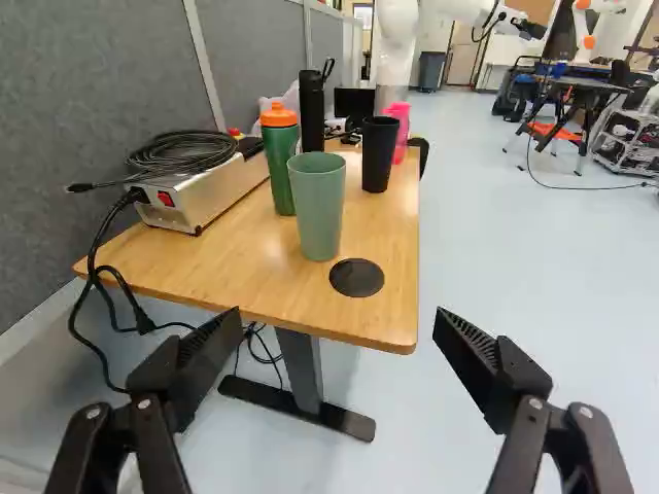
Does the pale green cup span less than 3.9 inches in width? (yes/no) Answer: Yes
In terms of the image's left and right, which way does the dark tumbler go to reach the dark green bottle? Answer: Left
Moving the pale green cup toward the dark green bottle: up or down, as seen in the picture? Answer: Up
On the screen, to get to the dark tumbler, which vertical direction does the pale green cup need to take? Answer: Up
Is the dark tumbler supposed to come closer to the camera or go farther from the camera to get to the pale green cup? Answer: Closer
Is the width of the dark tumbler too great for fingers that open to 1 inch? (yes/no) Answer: Yes
